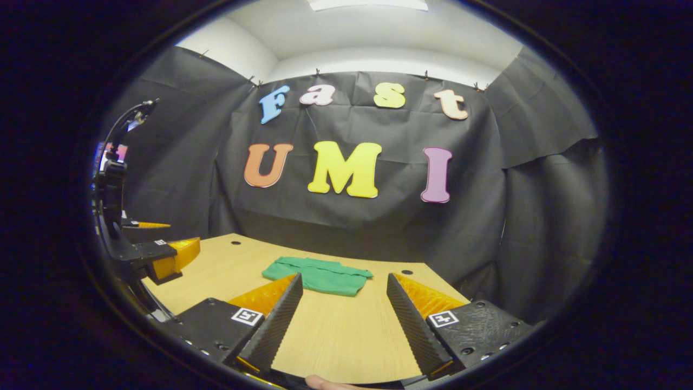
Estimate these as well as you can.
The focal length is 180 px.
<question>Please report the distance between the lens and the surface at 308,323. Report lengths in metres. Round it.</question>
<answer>Roughly 0.31 m</answer>
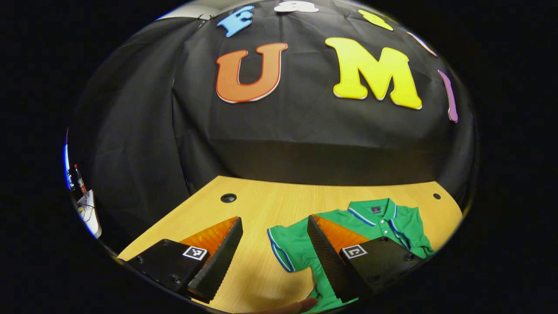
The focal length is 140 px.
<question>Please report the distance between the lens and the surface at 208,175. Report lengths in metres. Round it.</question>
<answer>Roughly 0.58 m</answer>
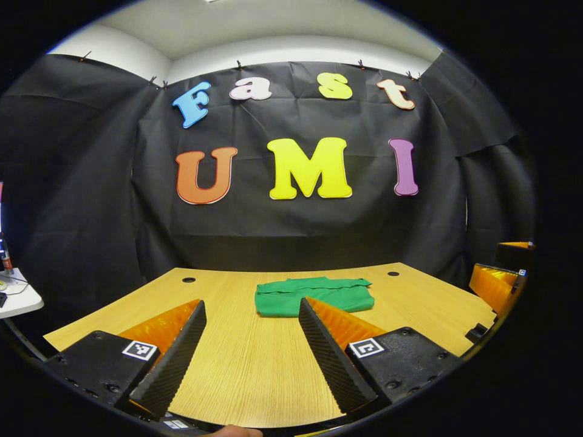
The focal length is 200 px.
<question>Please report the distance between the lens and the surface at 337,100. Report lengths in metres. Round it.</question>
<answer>Roughly 0.79 m</answer>
